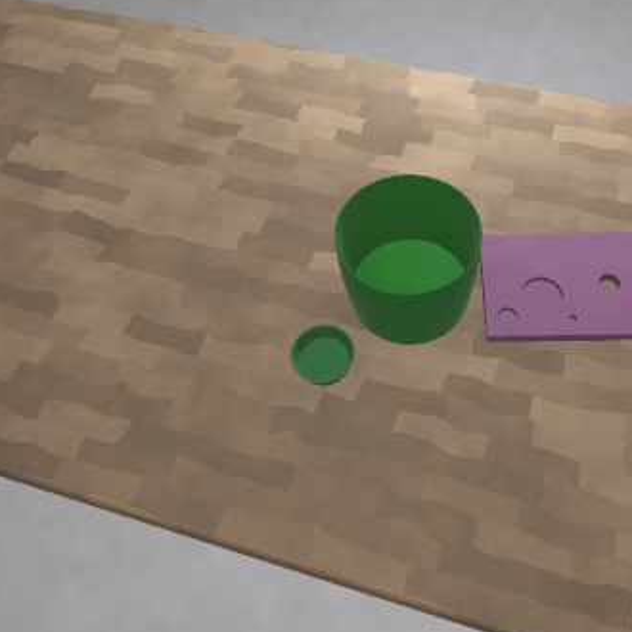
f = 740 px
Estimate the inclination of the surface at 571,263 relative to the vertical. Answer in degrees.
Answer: 90
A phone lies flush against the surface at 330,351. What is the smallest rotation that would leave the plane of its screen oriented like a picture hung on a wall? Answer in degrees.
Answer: 89
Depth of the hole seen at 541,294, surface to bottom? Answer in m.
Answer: 0.007
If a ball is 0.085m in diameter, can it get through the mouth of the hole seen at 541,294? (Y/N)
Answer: N
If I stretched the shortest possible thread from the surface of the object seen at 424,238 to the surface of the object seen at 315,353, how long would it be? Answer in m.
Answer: 0.019
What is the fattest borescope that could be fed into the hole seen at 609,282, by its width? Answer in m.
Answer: 0.020
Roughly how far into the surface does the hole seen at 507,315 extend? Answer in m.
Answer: 0.006
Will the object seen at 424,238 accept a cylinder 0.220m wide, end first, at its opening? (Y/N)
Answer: N
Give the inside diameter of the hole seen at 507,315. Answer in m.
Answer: 0.018
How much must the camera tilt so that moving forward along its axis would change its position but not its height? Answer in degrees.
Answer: 60
